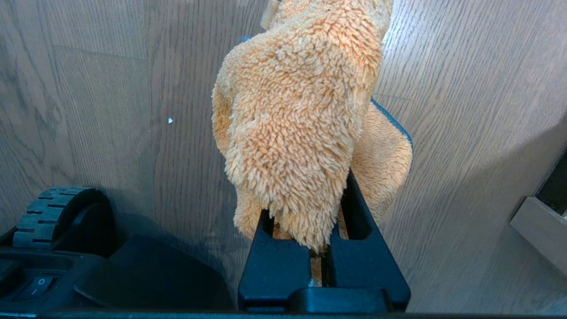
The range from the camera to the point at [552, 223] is 40.1 centimeters.
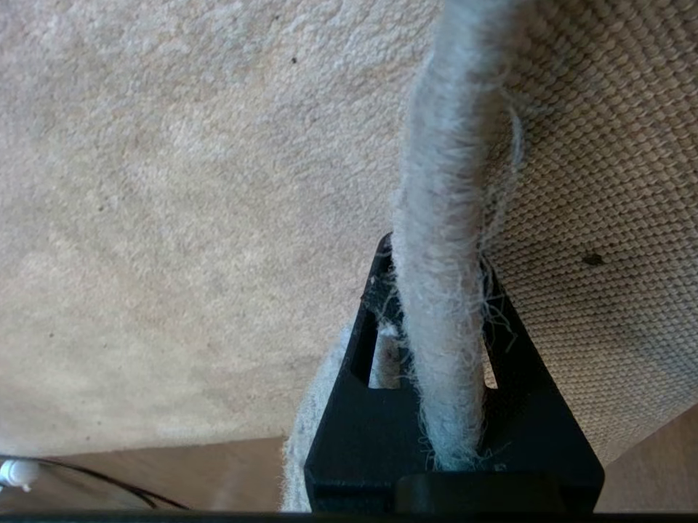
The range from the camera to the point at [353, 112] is 21.7 centimeters.
